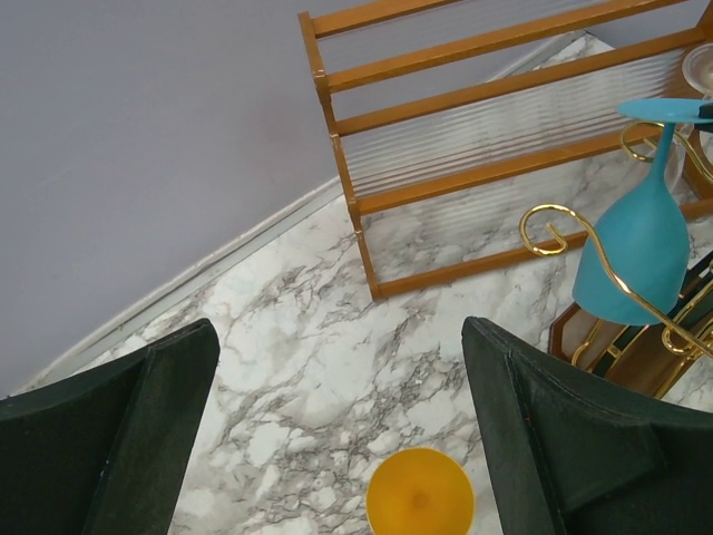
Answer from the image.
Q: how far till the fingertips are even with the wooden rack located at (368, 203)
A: I'd say 0.287 m.
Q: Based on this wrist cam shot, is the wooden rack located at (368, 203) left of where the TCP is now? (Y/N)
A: N
